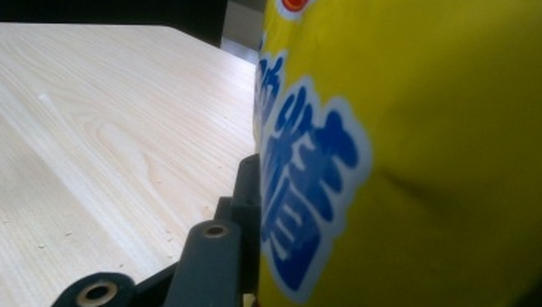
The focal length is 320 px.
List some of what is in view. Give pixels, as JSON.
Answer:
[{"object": "pouch", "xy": [427, 166]}]

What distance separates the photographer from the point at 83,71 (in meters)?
0.426

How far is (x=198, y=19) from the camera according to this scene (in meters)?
1.262

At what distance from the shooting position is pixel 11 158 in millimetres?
249

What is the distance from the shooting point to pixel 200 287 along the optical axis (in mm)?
64

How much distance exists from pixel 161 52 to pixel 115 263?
472mm

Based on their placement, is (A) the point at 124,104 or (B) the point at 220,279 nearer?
(B) the point at 220,279

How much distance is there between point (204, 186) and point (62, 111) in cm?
18.1

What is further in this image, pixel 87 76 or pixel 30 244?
pixel 87 76

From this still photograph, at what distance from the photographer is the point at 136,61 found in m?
0.508

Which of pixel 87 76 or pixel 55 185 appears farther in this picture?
pixel 87 76

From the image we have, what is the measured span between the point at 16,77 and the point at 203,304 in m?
0.434

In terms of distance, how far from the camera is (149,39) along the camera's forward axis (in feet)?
2.078

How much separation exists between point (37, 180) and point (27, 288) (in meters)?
0.098

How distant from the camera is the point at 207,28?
4.344 feet

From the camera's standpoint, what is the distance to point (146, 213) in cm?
23.4

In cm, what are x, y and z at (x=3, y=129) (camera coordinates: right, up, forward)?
(-23.7, 2.2, 27.9)

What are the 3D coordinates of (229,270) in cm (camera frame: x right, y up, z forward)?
(-0.9, -2.5, 6.9)
